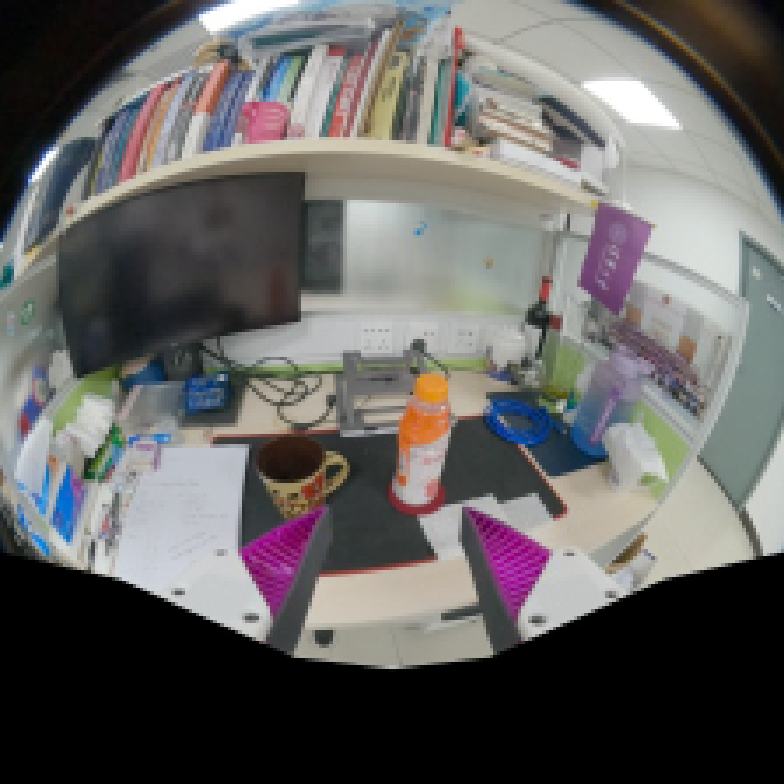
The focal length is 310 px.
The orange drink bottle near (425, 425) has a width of 5.4cm.
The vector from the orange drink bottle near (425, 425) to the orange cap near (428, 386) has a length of 4.4cm.
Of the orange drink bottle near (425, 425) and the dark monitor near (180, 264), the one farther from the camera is the dark monitor.
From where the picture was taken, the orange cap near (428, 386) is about 33.1cm away.
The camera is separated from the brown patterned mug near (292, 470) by 40.5cm.
